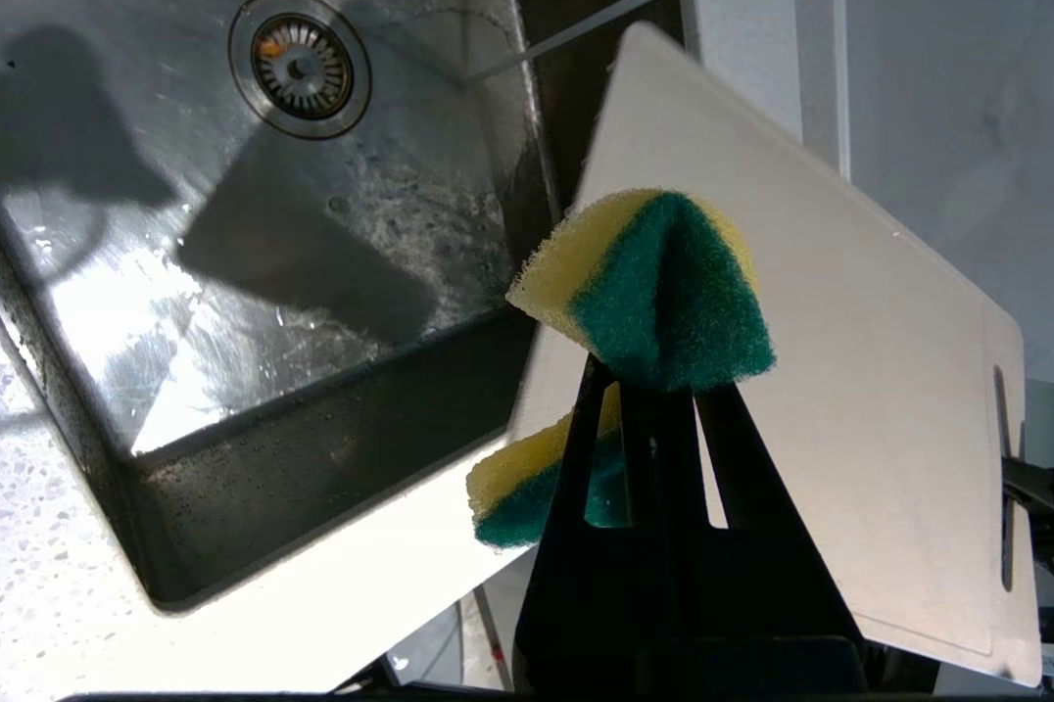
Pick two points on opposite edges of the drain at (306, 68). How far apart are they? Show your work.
Physical size ≈ 11.0 cm
Edges: (232, 68), (368, 68)
Size in the image = 368 − 232 = 136 px
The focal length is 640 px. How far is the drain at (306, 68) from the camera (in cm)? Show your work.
Depth = focal length × physical size / size in the image = 640 × 11.0 / 136 = 51.8 cm
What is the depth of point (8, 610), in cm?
28.1
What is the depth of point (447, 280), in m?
0.65
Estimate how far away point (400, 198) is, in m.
0.60
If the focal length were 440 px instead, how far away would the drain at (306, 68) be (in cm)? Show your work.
Depth = focal length × physical size / size in the image = 440 × 11.0 / 136 = 35.6 cm
